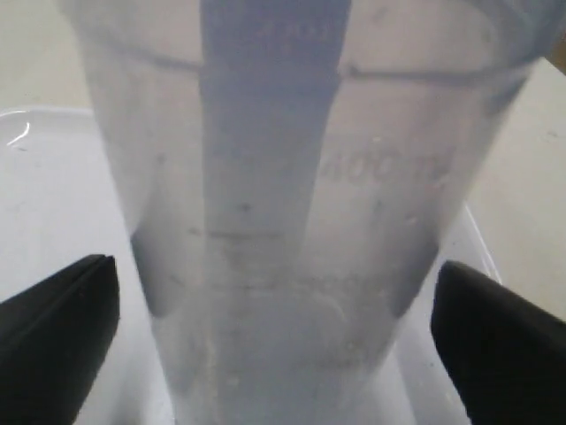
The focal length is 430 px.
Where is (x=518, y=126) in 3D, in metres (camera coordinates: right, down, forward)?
(0.160, -0.045, 0.296)

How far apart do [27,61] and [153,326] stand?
0.253 m

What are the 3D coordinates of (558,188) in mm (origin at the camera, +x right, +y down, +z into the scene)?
(157, -3, 249)

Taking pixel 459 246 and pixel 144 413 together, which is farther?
pixel 459 246

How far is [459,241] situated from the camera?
20.8 centimetres

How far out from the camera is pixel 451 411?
0.149 meters

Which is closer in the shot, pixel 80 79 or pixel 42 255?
pixel 42 255

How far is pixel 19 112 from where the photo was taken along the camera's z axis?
263 mm

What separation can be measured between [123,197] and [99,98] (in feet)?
0.320

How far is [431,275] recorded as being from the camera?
0.630 ft

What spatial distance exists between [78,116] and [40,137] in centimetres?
2.6

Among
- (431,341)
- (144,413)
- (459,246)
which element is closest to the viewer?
(144,413)

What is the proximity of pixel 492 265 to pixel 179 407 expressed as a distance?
0.146m

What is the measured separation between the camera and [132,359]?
0.506 feet

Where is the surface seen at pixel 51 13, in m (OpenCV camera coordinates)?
(-0.201, -0.156, 0.385)

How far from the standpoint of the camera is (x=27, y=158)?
0.760 ft

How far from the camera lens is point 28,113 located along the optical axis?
26.1 cm

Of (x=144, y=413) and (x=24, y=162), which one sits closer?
(x=144, y=413)

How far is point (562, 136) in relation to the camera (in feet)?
0.949

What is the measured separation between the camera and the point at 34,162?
0.753 ft

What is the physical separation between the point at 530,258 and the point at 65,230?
21.5 cm

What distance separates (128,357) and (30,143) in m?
0.147

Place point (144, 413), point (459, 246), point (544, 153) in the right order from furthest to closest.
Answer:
point (544, 153) → point (459, 246) → point (144, 413)
